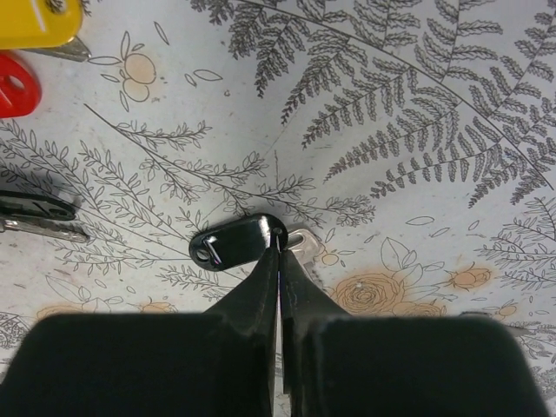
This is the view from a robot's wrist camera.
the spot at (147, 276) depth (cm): 17.3
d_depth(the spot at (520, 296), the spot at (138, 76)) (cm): 7.9
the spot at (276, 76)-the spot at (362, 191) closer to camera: spot at (276, 76)
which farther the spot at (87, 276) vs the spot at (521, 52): spot at (87, 276)
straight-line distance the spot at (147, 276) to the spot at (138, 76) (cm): 10.1
